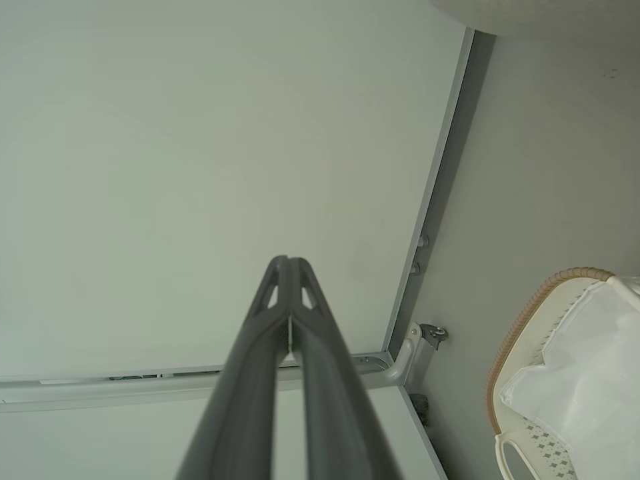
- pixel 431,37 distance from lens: 0.622 meters
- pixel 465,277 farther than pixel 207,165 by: 0.135 meters
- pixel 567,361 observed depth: 0.460 meters
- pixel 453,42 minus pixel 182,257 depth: -0.120 meters
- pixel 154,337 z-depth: 0.864 meters
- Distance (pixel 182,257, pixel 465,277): 0.662 meters
